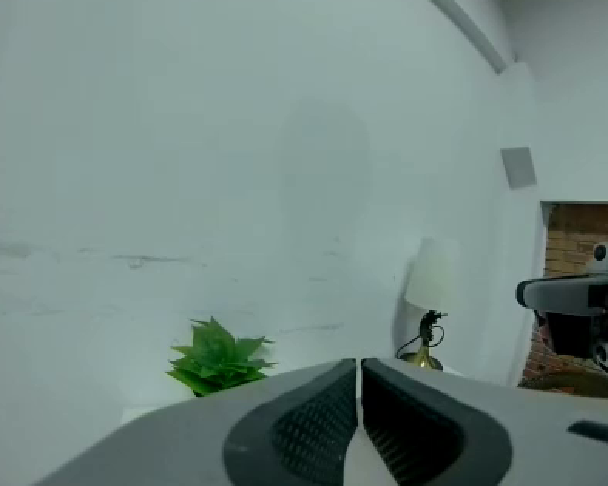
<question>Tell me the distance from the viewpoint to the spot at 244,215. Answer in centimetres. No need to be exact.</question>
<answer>45</answer>
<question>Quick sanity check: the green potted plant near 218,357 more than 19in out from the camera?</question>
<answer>No</answer>
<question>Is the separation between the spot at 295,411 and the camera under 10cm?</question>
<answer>Yes</answer>
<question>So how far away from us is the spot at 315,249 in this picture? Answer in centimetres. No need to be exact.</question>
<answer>51</answer>
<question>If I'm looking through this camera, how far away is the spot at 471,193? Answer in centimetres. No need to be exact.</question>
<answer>76</answer>
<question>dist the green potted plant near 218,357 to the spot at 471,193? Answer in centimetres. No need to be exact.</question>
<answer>96</answer>
